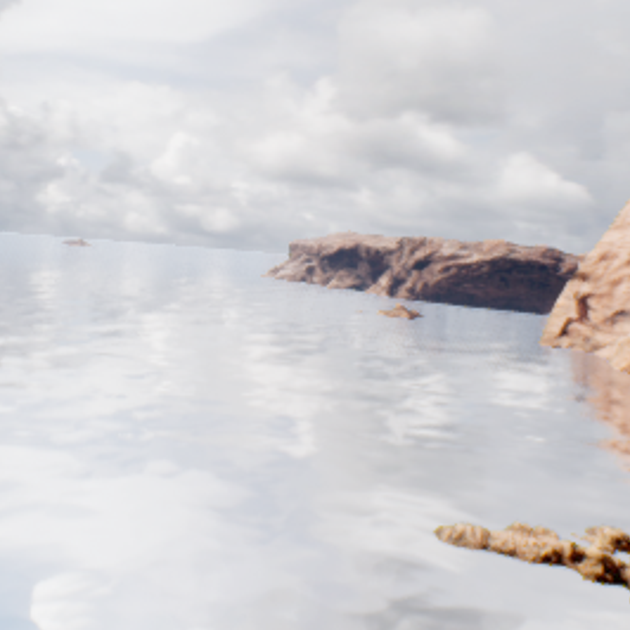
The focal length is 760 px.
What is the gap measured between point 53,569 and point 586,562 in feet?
74.5

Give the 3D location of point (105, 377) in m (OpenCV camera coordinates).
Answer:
(-18.64, 5.40, 65.80)

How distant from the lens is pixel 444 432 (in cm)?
6124

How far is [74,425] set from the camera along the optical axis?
165 feet

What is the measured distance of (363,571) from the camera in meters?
34.8

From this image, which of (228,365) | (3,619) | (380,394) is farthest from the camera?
(228,365)

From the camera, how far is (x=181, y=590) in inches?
1201

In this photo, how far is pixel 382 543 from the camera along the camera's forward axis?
125ft

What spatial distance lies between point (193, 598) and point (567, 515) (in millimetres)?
23622

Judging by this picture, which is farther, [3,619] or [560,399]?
[560,399]

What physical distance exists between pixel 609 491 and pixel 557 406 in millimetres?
25653

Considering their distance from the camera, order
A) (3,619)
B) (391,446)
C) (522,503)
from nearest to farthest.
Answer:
(3,619), (522,503), (391,446)

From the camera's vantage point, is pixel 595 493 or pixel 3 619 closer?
pixel 3 619

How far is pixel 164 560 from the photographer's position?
32.8 m

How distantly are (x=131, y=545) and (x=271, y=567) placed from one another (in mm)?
5903

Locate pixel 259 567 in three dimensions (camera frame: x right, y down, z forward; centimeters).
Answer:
(-273, 1008, 3368)

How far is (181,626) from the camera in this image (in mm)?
28012

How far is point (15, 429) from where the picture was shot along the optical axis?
156 ft

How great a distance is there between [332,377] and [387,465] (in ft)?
90.4

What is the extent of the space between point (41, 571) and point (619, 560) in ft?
80.9

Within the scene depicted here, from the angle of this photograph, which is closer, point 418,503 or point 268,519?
point 268,519

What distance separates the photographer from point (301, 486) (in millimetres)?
44498

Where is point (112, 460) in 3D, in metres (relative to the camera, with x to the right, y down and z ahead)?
(-11.93, 8.21, 44.18)
